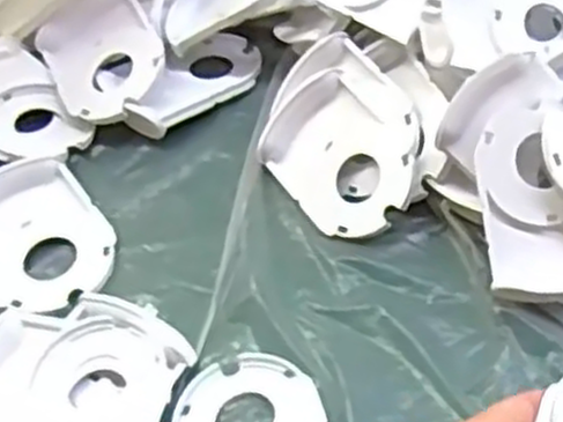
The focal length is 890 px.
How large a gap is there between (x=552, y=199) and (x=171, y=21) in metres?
0.234

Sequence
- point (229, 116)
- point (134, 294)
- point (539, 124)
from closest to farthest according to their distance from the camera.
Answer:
point (539, 124) < point (134, 294) < point (229, 116)

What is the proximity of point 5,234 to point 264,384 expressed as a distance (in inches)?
5.74

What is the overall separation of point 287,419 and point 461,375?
70 mm

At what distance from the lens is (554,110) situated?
36.1 cm

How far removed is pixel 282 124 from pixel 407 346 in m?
0.130

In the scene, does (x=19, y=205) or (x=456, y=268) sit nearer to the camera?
(x=456, y=268)

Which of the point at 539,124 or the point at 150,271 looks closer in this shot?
the point at 539,124

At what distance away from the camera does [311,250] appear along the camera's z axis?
1.324ft

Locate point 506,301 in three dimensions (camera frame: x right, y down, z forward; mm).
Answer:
(93, 38, 362)

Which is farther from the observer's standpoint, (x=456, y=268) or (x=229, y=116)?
(x=229, y=116)

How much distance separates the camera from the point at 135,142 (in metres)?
0.464

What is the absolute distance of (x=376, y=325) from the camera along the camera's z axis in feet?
1.221

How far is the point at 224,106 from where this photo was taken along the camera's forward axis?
18.40 inches

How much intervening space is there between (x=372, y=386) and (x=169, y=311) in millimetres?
95

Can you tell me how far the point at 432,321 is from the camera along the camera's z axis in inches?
14.57

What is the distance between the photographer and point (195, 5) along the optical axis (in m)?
0.493

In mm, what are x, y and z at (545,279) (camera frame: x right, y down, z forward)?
(109, 29, 360)

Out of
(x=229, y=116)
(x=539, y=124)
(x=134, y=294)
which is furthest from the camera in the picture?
(x=229, y=116)

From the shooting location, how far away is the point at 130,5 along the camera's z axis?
0.486 meters

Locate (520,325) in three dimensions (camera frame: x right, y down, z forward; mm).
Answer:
(97, 47, 356)

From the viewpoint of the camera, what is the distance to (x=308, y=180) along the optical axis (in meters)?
0.422

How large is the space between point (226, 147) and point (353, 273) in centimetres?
10.2
